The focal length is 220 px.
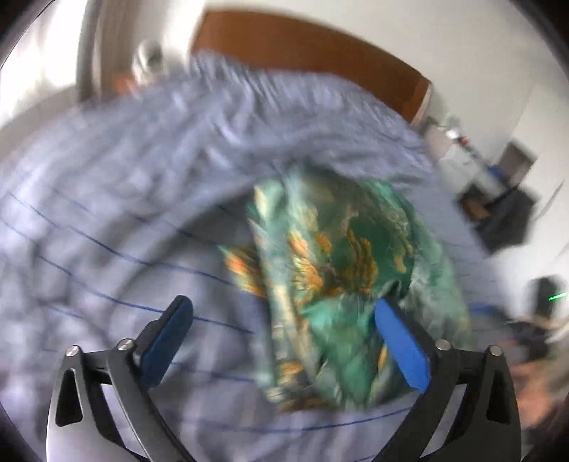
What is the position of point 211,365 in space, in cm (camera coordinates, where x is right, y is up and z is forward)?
(-6.7, -12.1, 17.0)

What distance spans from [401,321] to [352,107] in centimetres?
128.2

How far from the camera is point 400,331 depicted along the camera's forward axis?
0.254 ft

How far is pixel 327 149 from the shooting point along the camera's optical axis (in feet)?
2.124

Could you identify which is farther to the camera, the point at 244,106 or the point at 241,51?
the point at 241,51

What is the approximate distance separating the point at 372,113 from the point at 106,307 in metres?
1.412

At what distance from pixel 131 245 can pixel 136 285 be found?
53mm

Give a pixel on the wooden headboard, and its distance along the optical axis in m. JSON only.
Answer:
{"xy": [306, 50], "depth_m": 1.090}

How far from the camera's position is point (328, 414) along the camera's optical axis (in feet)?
0.504

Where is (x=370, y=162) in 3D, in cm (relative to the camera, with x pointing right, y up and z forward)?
(30.1, 25.3, 69.7)

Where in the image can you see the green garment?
(341, 284)

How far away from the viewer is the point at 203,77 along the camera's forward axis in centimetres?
89.6

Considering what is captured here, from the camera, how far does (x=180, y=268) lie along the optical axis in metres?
0.235

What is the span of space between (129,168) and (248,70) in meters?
1.221

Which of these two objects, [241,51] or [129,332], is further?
[241,51]

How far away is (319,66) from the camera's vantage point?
1160 mm

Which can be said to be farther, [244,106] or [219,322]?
[244,106]

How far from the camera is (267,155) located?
484 mm

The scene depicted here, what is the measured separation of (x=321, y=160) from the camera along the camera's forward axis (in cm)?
56.0

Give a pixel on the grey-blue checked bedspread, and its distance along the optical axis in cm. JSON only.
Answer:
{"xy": [117, 220], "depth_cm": 22.9}
